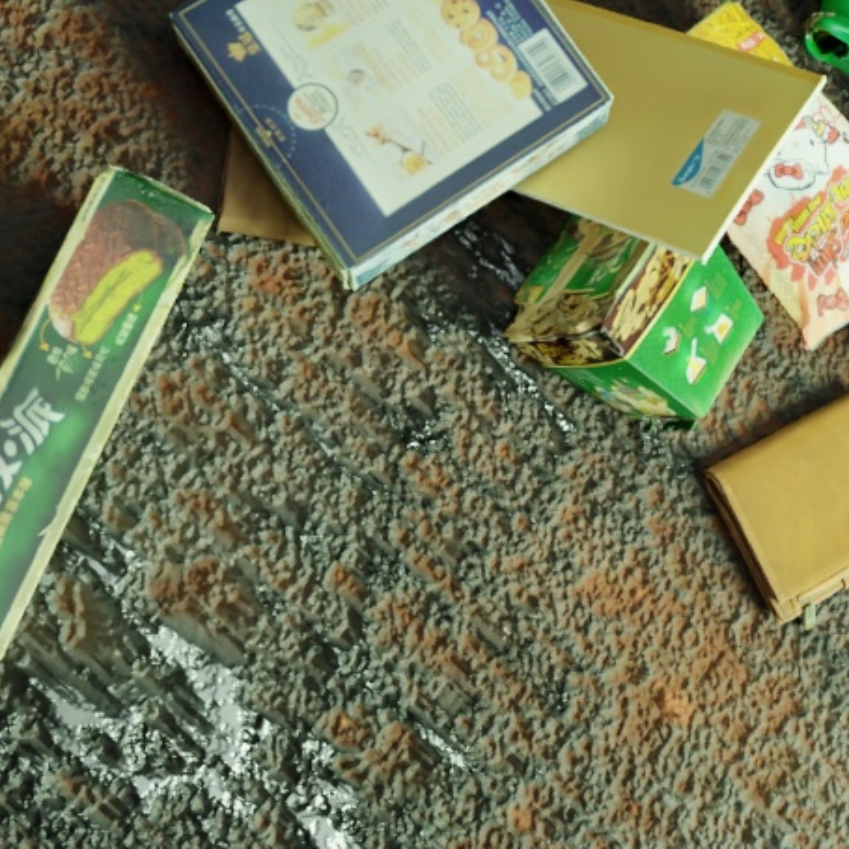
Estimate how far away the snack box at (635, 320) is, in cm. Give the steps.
Opposite edges: (542, 258), (734, 369)
Actual size: about 13.2 cm
Apparent size = sqrt((734 - 542)^2 + (369 - 258)^2) = 222 px
Focal length: about 1710 px
Distance from the camera = focal length * actual size / apparent size = 1710 * 13.2 / 222 = 101.7 cm
